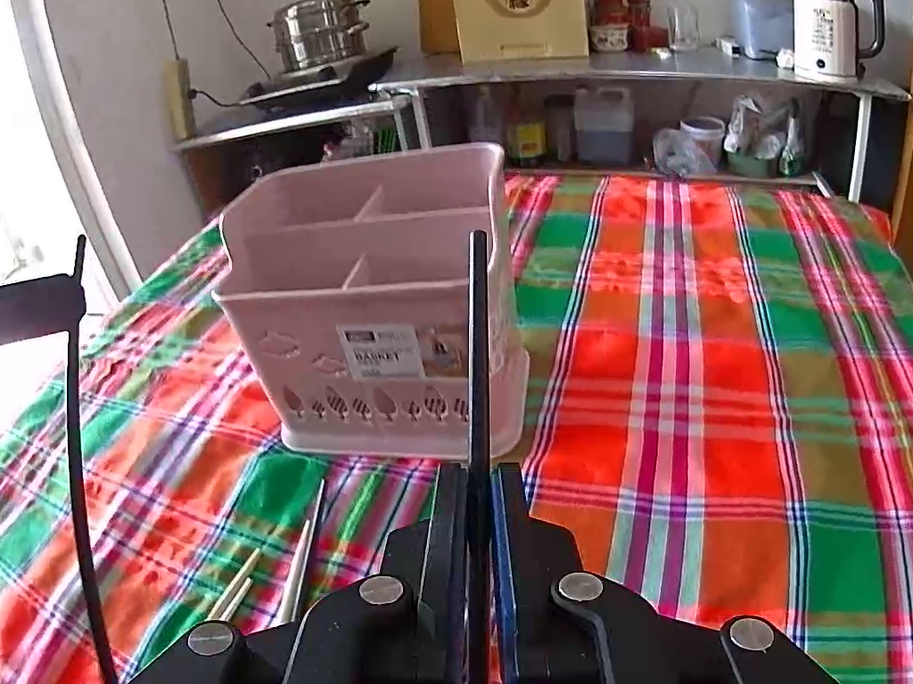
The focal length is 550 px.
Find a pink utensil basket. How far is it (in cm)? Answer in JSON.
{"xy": [340, 294], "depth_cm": 24.1}
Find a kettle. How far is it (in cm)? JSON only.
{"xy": [830, 48], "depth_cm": 80.6}
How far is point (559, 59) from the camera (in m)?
1.16
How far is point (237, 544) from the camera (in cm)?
26.5
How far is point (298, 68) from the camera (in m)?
1.27
